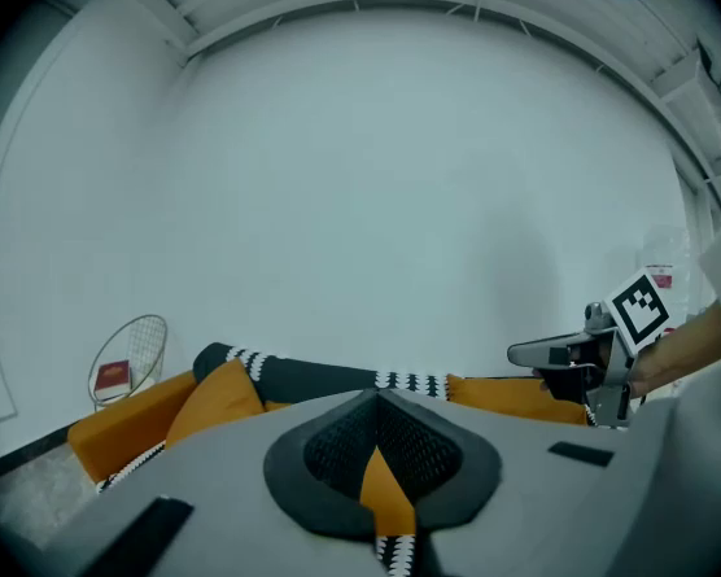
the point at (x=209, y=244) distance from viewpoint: 75cm
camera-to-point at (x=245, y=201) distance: 72cm
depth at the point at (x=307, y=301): 68cm
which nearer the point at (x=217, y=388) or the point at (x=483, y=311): the point at (x=217, y=388)
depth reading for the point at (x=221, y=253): 74cm
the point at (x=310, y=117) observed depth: 66cm
